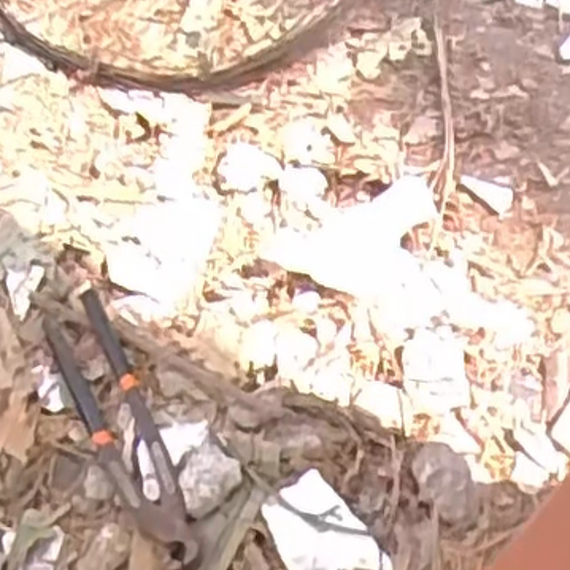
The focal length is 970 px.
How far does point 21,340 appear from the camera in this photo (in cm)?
68.7

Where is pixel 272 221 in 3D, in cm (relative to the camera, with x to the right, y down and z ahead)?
(-1.0, -4.8, 73.1)

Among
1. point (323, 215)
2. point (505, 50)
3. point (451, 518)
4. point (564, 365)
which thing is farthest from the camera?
point (505, 50)

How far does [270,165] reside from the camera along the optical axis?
0.752 m

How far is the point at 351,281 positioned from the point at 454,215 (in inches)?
3.81

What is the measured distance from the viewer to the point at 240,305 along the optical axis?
0.688 m

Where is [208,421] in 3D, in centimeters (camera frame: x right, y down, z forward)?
(-5.1, 9.1, 64.7)

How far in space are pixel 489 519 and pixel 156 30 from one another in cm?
50.1

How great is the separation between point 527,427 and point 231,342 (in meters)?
0.205

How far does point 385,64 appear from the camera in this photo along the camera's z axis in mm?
805

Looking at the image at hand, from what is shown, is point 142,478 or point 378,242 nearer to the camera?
point 142,478

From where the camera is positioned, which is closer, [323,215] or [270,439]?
[270,439]

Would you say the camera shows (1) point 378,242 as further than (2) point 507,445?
Yes

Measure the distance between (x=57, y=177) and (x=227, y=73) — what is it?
16.3cm

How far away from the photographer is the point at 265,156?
75.4 cm

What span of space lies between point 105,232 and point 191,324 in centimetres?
11.1

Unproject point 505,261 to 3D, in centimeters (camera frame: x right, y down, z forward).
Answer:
(15.9, -1.7, 69.8)

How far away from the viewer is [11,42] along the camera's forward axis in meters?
0.839

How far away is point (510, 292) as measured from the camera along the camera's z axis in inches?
26.85

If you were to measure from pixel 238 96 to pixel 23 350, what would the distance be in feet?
0.883

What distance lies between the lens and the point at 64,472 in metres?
0.633

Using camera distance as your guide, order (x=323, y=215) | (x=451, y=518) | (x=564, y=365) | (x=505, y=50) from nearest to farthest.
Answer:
1. (x=451, y=518)
2. (x=564, y=365)
3. (x=323, y=215)
4. (x=505, y=50)

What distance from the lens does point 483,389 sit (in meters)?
0.635
